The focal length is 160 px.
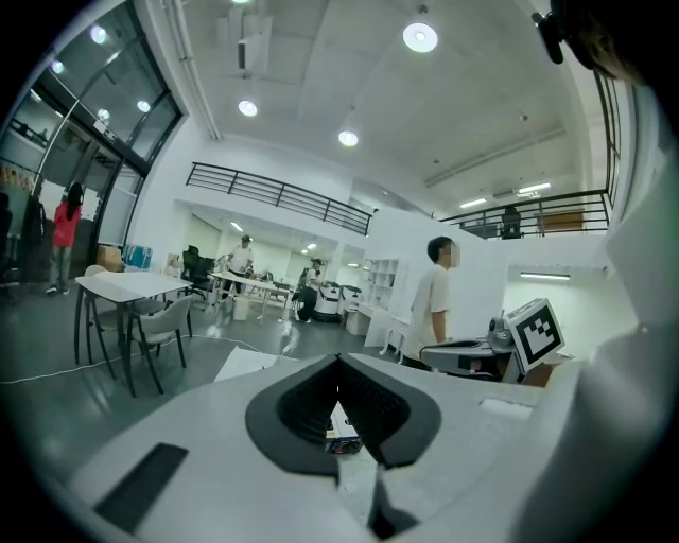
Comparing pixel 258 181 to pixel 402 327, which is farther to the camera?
pixel 258 181

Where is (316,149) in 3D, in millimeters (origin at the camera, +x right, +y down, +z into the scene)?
(-763, -4293, 4663)

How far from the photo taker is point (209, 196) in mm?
3815

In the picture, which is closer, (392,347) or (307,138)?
(392,347)

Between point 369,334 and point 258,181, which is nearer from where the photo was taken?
point 369,334

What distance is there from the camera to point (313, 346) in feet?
8.497

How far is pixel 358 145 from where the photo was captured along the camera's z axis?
15.601 ft

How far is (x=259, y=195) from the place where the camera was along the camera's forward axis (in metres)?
4.346

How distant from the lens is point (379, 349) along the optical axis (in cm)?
293.8

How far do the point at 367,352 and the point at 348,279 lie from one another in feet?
17.482

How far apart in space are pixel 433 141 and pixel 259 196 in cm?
575.5

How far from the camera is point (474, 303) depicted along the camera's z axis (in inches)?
72.72

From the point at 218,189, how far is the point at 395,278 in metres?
5.636

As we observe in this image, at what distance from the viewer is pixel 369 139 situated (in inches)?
174.36

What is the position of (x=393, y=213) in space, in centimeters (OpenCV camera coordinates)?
(146.4, -162.8, 406.5)

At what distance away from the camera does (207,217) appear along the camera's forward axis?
508.8 cm

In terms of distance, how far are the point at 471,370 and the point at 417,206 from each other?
741.5cm
